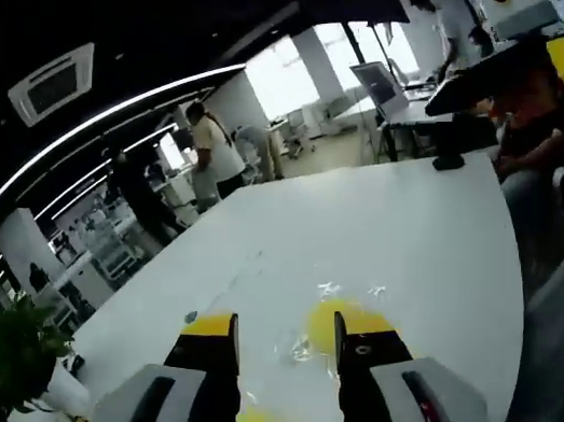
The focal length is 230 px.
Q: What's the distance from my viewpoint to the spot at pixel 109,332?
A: Around 0.51 m.
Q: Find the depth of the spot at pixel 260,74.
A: Around 4.88 m.
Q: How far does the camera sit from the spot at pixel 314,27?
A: Around 3.64 m.
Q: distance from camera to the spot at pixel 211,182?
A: Around 2.13 m.
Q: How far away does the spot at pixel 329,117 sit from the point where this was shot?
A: Around 4.56 m.
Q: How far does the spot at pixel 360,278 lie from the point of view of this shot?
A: Around 0.37 m.
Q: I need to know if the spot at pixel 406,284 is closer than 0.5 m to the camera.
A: Yes.
